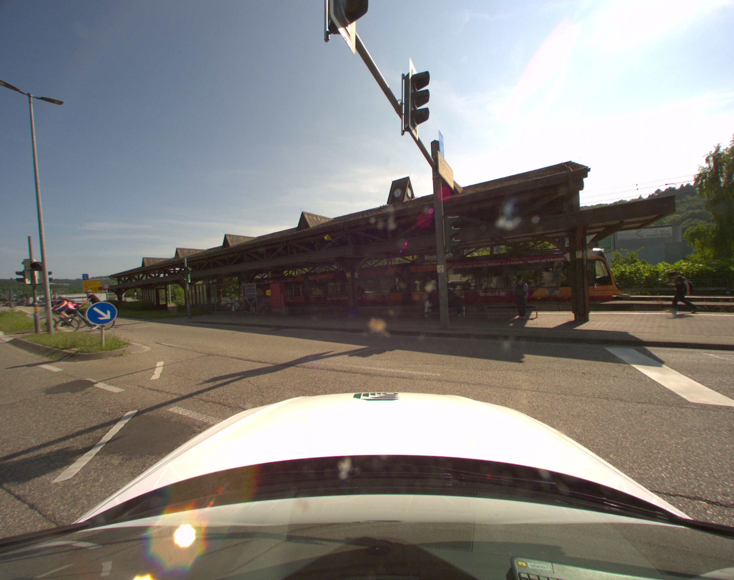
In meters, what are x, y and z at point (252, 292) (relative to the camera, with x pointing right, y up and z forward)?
(-7.46, -0.27, 17.16)

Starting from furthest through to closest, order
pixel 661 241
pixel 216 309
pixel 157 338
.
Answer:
pixel 661 241, pixel 216 309, pixel 157 338

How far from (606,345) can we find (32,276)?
2155cm

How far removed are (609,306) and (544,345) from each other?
10605mm

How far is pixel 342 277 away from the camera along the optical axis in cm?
2540

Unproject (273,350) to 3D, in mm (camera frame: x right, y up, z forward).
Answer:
(-2602, -1631, 7263)

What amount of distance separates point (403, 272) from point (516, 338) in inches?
587

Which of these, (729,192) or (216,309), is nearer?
(216,309)

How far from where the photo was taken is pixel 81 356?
269 inches

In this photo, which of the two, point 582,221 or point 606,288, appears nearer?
point 582,221

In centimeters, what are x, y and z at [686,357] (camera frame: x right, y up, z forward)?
(600, -131, 523)

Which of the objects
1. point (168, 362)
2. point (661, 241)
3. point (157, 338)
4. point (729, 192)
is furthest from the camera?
point (661, 241)

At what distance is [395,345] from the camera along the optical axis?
24.2 ft

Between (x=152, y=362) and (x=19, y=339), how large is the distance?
10.4 meters

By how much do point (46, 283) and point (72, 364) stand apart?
23.8 feet

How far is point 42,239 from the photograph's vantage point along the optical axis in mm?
10690

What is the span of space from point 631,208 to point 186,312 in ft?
83.3

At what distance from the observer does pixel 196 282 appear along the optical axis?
88.4 feet

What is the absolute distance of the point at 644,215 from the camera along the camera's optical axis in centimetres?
750

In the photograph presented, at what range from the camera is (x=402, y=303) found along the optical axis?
2212 cm

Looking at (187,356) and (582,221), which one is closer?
(187,356)

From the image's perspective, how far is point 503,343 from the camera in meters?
7.12

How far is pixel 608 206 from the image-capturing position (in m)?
7.91
